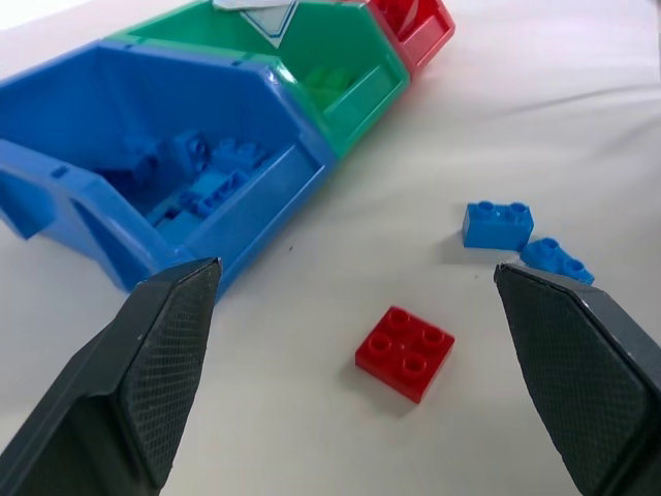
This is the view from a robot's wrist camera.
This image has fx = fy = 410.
Is point [525, 112] more distant from the camera than 0.2 m?
yes
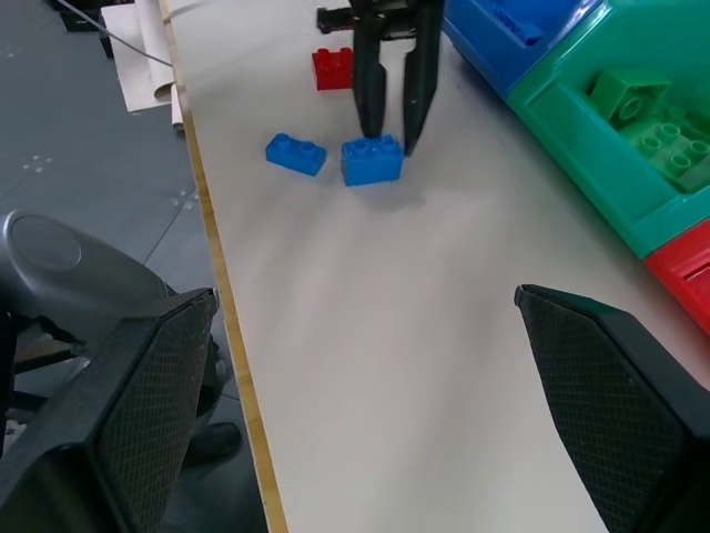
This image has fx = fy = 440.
Is point [440, 498] more distant from the camera than 0.3 m?
no
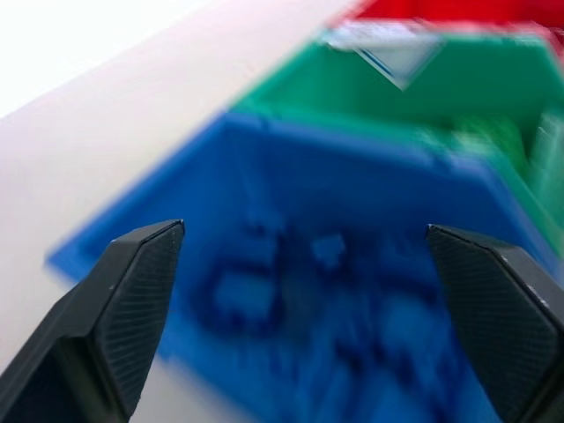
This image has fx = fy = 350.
Is point [381, 30] more distant from the camera than 0.4 m?
no
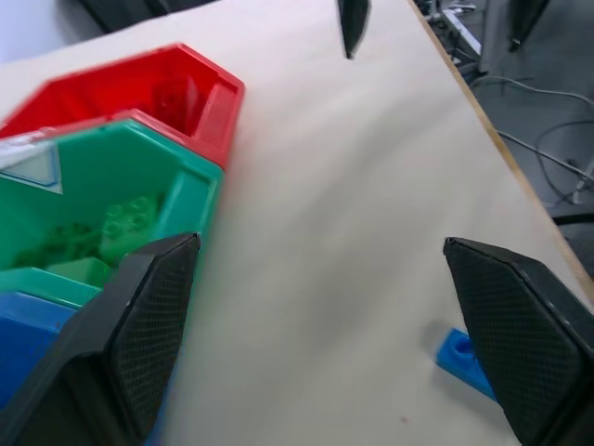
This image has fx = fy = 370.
Is point [449, 142] more distant from the camera than 0.17 m?
yes
